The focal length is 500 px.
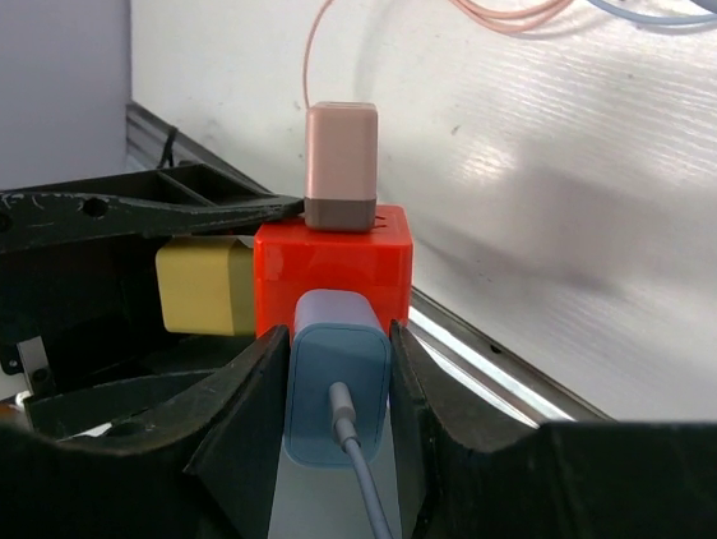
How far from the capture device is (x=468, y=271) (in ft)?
1.035

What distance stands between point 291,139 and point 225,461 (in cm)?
38.3

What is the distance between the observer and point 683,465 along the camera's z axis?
3.2 cm

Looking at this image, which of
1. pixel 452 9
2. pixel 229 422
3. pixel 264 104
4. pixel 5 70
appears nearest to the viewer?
pixel 229 422

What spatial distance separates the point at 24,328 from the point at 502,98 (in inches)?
10.18

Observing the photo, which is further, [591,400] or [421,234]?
[421,234]

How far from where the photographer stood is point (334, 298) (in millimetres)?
159

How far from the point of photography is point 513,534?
0.143 ft

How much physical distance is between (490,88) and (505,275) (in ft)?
0.350

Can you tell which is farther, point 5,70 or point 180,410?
point 5,70

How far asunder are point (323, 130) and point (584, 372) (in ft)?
0.632

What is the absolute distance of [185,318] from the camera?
0.218m

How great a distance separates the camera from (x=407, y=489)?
0.096m

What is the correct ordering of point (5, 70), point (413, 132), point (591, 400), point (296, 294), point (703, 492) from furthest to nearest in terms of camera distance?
point (5, 70) → point (413, 132) → point (591, 400) → point (296, 294) → point (703, 492)

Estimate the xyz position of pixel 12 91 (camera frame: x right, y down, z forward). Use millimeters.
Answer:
(-430, -221, 614)

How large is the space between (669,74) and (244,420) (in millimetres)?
229

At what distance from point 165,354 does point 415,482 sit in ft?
0.589

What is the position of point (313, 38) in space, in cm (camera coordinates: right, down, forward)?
(-3.5, -17.9, 38.9)

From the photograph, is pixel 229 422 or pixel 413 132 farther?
pixel 413 132

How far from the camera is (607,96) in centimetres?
23.6

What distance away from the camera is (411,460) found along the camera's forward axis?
0.296 feet

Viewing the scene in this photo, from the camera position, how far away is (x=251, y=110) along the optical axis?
47.4 centimetres

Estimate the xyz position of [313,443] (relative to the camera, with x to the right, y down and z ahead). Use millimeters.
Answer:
(-12, 47, 134)
